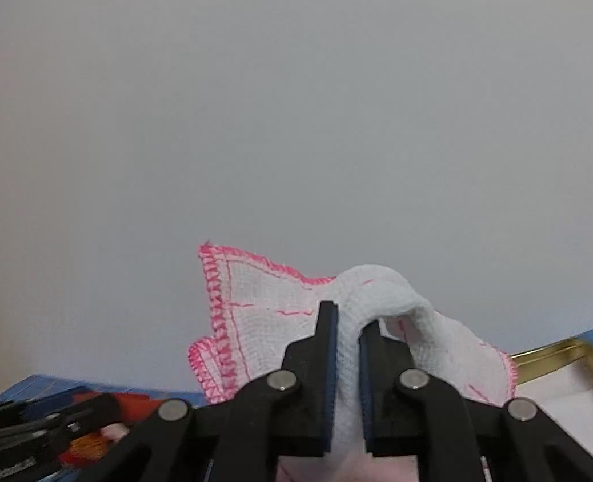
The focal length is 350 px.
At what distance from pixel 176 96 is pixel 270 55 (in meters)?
0.113

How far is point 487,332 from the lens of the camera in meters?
0.327

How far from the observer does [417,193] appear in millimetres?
315

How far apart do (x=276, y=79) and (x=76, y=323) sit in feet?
1.488

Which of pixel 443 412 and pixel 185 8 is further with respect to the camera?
pixel 185 8

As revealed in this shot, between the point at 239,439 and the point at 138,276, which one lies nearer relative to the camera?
the point at 239,439

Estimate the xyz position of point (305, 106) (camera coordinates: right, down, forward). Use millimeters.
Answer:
(7, -129, 319)

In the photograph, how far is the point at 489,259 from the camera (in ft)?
1.026

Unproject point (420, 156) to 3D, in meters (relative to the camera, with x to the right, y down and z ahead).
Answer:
(0.116, -0.080, 0.307)

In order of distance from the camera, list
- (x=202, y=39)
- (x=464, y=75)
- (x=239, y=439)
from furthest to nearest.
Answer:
(x=202, y=39)
(x=464, y=75)
(x=239, y=439)

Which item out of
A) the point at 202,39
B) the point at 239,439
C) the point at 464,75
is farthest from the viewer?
the point at 202,39

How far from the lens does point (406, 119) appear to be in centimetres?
30.2

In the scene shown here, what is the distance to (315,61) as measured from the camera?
306 mm

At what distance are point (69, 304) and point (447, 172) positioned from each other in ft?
1.779

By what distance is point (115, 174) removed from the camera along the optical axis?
383 millimetres

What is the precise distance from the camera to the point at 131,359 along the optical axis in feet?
1.447

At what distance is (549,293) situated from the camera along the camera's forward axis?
305 millimetres

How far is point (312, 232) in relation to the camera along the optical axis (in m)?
0.344

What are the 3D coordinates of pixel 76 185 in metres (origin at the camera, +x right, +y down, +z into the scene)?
(-0.302, -0.069, 0.401)

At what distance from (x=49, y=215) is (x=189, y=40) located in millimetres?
323

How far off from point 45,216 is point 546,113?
2.166 feet

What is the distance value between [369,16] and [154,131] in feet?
0.853

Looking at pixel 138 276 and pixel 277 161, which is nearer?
pixel 277 161
